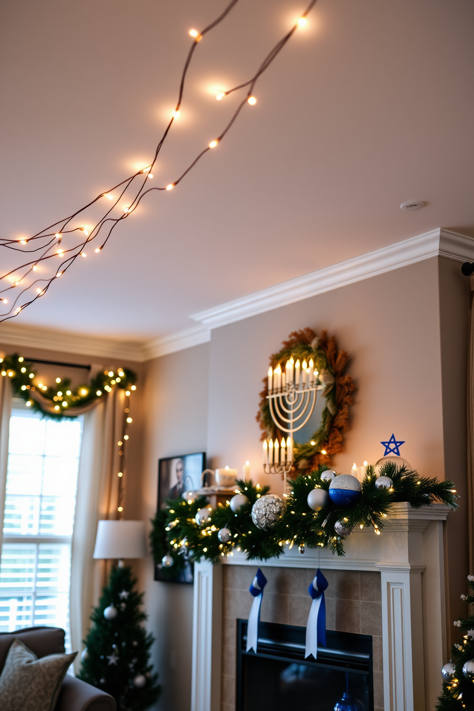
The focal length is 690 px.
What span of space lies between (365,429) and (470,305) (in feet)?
2.84

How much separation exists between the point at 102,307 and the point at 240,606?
2.28 metres

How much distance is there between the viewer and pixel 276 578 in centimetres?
400

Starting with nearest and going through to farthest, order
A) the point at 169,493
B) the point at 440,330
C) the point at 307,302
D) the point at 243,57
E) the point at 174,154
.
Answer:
the point at 243,57 < the point at 174,154 < the point at 440,330 < the point at 307,302 < the point at 169,493

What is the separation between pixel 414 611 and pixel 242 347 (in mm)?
2203

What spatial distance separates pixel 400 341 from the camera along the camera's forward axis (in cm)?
366

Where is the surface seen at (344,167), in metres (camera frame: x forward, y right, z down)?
(2.95, 0.46, -0.81)

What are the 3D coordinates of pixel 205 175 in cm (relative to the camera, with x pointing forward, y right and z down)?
(304, -14, -80)

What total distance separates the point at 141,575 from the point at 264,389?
226 centimetres

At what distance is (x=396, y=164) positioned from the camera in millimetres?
2910

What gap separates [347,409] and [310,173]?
4.62 feet

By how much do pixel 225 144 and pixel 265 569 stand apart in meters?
2.50

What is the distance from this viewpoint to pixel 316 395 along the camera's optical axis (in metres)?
4.12

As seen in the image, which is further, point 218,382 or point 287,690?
point 218,382

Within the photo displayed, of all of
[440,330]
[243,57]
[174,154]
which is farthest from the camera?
[440,330]

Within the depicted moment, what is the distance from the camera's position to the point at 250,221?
350 centimetres

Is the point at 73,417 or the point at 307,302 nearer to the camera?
the point at 307,302

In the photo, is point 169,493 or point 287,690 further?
point 169,493

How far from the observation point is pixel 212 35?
2131mm

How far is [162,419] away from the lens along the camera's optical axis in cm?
584

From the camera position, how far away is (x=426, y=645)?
3139mm

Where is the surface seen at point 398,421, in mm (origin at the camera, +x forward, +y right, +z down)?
(3584, 843, 343)

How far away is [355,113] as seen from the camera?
2557mm
